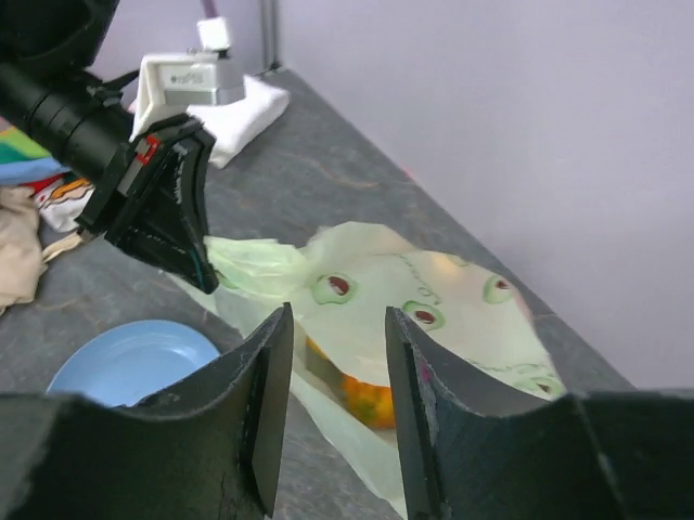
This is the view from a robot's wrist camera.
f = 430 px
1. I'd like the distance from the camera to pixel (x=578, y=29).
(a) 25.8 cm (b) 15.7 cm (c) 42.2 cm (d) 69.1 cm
c
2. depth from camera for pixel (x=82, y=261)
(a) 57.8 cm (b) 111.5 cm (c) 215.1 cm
a
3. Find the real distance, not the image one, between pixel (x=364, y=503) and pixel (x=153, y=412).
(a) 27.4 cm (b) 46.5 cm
b
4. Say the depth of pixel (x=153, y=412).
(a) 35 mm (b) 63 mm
b
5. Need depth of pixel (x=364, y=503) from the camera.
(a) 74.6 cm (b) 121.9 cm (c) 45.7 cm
c
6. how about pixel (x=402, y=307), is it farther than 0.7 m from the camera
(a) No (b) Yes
a
